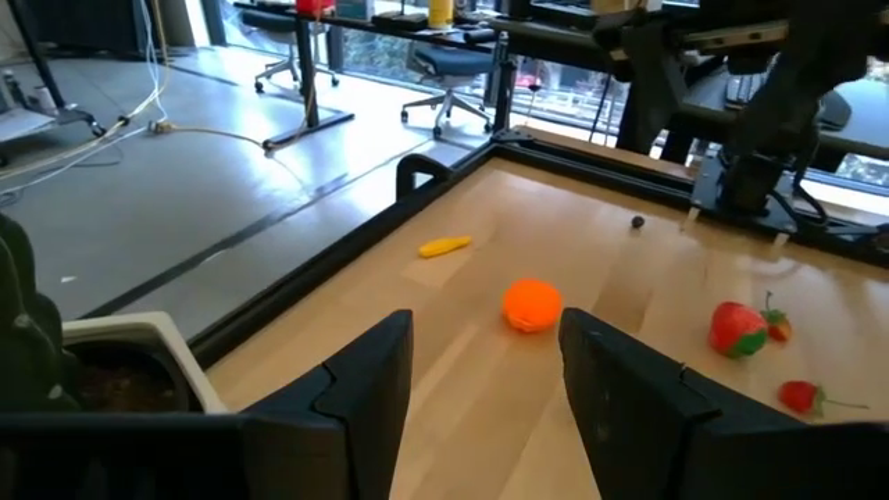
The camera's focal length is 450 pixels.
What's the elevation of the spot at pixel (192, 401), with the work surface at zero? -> 13.2 centimetres
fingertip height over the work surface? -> 21.3 centimetres
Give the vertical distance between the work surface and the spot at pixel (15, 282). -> 20.8 centimetres
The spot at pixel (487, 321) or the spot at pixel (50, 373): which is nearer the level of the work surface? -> The spot at pixel (487, 321)
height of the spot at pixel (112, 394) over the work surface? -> 12.0 centimetres
